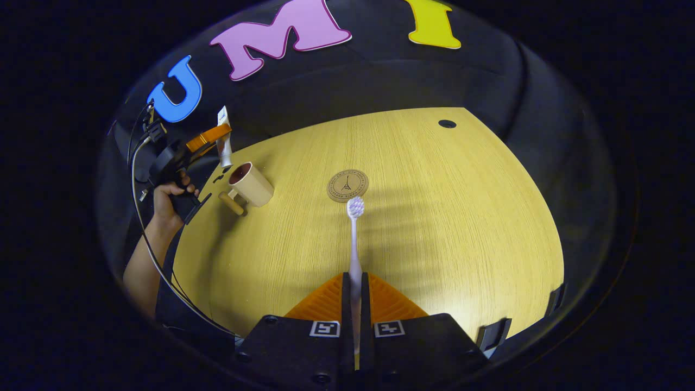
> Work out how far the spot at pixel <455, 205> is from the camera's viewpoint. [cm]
Roughly 27.2 cm.
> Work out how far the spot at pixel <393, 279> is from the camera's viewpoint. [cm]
Roughly 22.9 cm.
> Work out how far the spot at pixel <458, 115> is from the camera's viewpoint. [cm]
Roughly 43.6 cm.
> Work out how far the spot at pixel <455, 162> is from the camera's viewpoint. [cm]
Roughly 32.8 cm.
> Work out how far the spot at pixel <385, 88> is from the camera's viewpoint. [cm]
Roughly 41.9 cm.
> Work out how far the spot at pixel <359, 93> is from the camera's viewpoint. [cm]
Roughly 44.1 cm.
